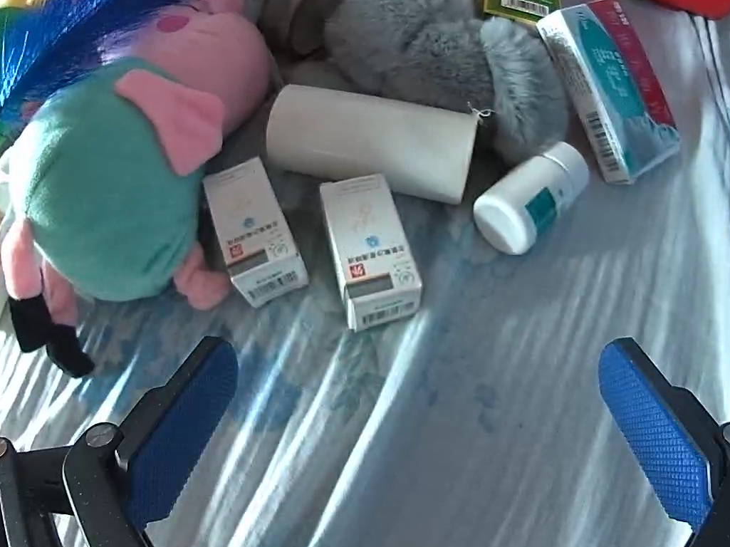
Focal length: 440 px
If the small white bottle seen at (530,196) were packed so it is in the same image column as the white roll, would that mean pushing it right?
no
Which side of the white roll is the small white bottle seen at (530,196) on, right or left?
right
